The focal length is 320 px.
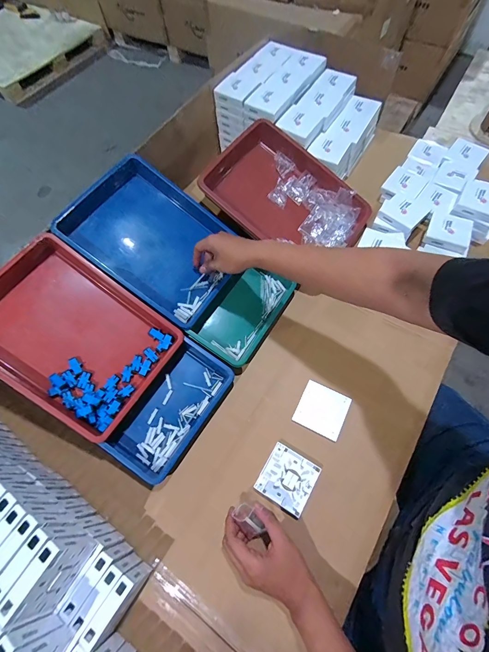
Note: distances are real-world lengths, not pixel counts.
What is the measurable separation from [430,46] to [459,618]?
2.456 m

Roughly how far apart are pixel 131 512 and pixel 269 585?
25.2 cm

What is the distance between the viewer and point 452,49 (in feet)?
5.941

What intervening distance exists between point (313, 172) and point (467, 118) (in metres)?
1.978

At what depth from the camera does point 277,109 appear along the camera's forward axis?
2.368ft

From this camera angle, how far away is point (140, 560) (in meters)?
0.500

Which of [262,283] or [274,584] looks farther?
[262,283]

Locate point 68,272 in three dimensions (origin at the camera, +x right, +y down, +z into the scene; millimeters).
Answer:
(-326, -99, 584)

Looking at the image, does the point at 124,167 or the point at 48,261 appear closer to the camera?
the point at 48,261

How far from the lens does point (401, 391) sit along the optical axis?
1.965 feet

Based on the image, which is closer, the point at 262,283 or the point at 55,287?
the point at 55,287

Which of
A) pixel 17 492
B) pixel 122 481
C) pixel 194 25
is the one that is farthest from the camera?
pixel 194 25

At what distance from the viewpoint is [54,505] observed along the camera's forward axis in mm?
459

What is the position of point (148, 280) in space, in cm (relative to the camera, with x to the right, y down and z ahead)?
(-19.4, -9.3, 63.9)

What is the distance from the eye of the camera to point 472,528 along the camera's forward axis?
1.006 ft

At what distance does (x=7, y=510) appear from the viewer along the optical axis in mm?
400

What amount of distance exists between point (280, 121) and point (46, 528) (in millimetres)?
863

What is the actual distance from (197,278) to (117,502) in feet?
1.446

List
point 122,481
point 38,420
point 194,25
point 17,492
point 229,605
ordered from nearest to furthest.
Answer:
point 17,492, point 229,605, point 122,481, point 38,420, point 194,25

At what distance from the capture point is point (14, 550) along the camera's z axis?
382 millimetres

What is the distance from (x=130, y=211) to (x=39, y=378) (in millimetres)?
367

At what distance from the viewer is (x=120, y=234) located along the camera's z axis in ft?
2.100

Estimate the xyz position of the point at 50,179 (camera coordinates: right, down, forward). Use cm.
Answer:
(-124.4, -93.9, 202.9)
